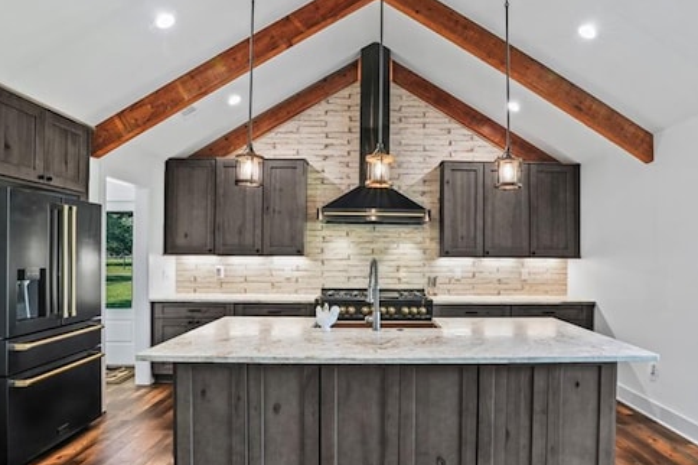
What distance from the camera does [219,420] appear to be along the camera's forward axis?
8.99ft

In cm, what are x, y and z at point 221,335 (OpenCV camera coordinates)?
(-78, 64, 308)

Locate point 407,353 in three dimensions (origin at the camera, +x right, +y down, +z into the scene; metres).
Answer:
(0.31, 0.64, 2.58)

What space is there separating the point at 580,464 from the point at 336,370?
4.89ft

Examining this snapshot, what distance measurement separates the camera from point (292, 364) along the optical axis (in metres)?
2.71

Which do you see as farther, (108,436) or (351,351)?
(108,436)

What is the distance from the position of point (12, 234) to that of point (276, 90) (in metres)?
2.91

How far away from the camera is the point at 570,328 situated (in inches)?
132

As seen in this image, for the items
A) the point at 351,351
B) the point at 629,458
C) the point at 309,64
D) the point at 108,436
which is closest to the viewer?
the point at 351,351

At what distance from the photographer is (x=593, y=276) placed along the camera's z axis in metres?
5.27

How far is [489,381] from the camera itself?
2.70m

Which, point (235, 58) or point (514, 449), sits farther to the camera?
point (235, 58)

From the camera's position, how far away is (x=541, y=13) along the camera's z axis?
3.53 metres

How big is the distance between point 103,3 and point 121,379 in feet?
13.2

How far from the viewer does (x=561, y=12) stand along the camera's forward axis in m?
3.40

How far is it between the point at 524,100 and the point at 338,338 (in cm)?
323

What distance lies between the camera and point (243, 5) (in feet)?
12.4

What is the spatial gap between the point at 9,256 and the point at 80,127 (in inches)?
55.3

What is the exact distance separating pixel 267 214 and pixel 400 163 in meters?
1.69

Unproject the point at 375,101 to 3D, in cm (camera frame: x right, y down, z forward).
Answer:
(28, -130, 496)

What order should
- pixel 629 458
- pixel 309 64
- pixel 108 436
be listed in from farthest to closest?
pixel 309 64, pixel 108 436, pixel 629 458

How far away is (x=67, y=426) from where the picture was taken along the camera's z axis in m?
3.76

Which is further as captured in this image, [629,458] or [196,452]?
[629,458]
